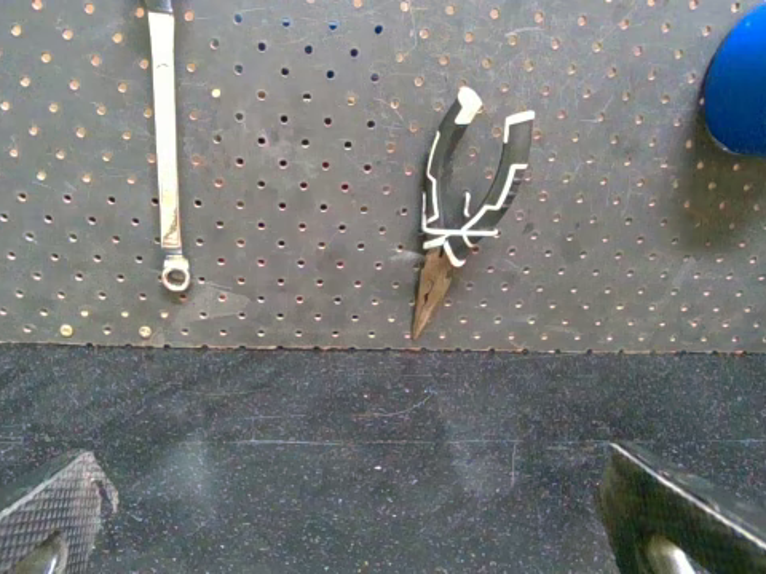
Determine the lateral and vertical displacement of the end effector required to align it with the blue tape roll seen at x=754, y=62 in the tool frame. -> 21.3cm right, 5.9cm up
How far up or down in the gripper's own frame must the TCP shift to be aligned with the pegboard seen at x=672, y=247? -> 6.1cm down
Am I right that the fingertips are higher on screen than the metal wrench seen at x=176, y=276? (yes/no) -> no
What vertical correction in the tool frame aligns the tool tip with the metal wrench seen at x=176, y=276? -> 7.2cm down
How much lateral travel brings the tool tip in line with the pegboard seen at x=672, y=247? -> 21.8cm right
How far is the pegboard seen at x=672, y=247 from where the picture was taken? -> 36.0cm
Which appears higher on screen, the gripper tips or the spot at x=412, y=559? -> the gripper tips
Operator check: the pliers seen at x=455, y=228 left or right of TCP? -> right
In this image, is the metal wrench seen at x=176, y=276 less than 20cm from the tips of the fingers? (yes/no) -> no
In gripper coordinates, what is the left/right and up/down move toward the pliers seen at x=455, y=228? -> 6.1cm right, 4.2cm down
